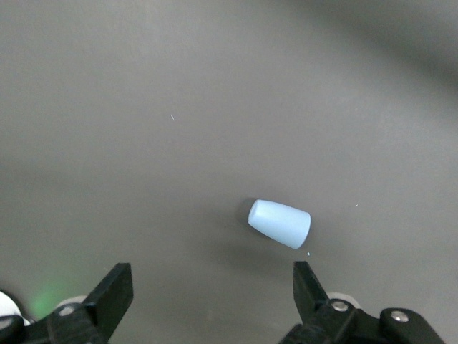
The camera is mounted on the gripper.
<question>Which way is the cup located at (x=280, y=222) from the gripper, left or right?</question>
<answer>Right.</answer>
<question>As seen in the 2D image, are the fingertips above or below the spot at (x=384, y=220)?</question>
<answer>Below.</answer>
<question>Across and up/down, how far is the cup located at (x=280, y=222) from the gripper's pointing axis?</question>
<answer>101 mm to the right and 57 mm down.</answer>
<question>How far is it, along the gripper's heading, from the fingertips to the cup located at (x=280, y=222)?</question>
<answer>~352 mm.</answer>
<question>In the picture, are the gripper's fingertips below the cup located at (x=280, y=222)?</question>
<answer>Yes.</answer>
